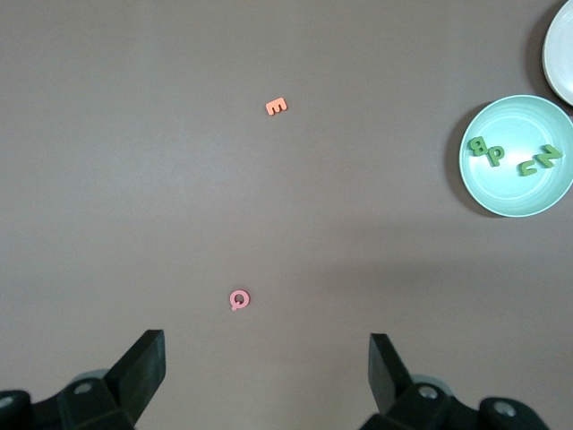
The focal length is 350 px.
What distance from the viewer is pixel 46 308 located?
0.606 m

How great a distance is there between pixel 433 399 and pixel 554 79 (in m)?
0.670

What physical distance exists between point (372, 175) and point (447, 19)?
283 mm

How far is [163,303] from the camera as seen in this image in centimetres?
60.5

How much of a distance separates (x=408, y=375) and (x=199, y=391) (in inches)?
23.60

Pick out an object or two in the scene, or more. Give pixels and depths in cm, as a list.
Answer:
- pink letter (237, 299): 60.1 cm
- orange letter (277, 107): 57.4 cm

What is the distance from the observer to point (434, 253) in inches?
23.58

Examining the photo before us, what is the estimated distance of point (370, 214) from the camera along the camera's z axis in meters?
0.594

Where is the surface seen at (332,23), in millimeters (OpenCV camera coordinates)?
(71, -322, 569)

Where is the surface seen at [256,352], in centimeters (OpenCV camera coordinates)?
(-5.8, 23.6, 61.2)

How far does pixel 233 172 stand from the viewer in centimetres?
58.8

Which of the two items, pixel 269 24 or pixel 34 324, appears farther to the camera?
pixel 34 324

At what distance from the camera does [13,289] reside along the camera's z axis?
60.3 centimetres

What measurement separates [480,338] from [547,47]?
19.57 inches

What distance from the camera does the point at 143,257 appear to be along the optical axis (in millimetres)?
599

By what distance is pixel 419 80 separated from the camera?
576 mm

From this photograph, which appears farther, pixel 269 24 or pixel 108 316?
pixel 108 316
